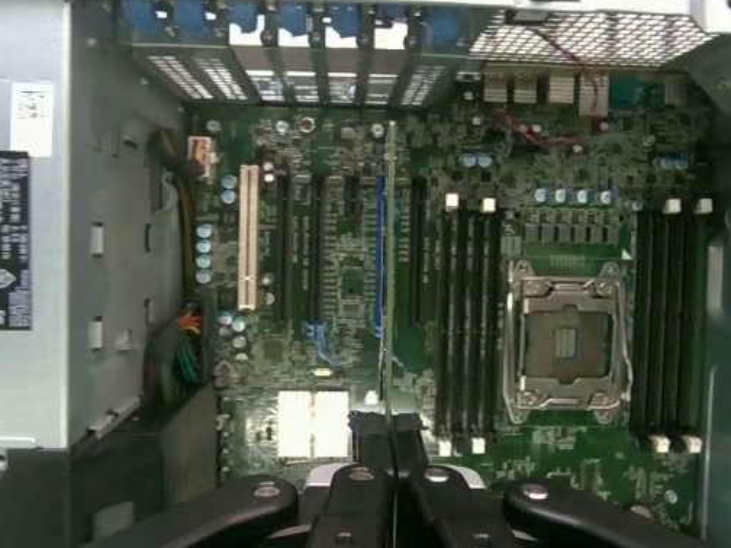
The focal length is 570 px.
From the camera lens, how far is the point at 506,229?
35.6 centimetres

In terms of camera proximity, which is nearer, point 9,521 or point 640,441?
point 9,521

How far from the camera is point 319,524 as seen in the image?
0.293ft

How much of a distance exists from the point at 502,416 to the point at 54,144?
11.43 inches

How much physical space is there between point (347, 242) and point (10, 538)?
22.0 cm

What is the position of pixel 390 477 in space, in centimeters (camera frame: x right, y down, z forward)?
(0.5, 3.9, 11.2)

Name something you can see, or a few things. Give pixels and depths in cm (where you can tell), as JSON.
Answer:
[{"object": "ram", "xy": [392, 261]}, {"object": "processor socket", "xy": [567, 341], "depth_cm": 36.0}]

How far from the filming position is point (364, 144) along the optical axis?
0.349 meters

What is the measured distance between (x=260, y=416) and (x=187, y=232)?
0.122 metres

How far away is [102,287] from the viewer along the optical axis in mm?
237

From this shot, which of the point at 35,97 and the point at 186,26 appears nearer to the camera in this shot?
the point at 35,97

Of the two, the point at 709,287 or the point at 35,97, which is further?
the point at 709,287

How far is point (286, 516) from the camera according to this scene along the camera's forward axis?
0.316ft

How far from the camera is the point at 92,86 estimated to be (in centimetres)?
21.8

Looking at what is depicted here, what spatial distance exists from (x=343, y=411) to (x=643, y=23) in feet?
0.857

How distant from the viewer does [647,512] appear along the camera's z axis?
37.2 centimetres

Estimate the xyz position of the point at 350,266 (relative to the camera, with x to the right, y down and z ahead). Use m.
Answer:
(-0.009, -0.005, 0.354)

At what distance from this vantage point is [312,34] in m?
0.236
